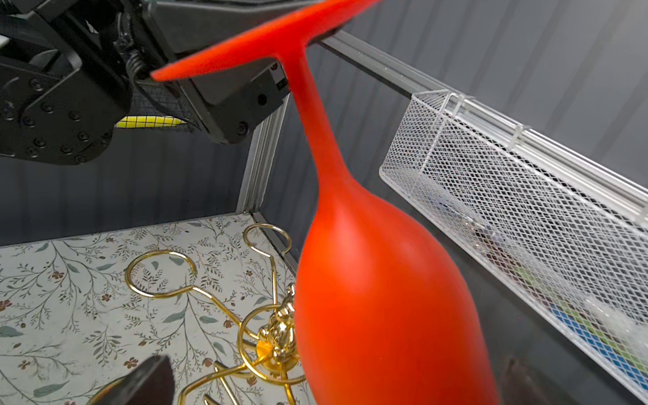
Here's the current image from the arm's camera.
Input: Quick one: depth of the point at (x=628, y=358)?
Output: Approx. 28.1 centimeters.
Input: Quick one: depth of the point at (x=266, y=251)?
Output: Approx. 80.1 centimeters.
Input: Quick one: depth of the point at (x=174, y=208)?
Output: Approx. 83.4 centimeters.
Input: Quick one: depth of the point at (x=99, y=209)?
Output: Approx. 72.9 centimeters.
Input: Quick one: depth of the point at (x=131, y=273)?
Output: Approx. 64.2 centimeters.
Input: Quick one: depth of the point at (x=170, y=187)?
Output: Approx. 79.6 centimeters.
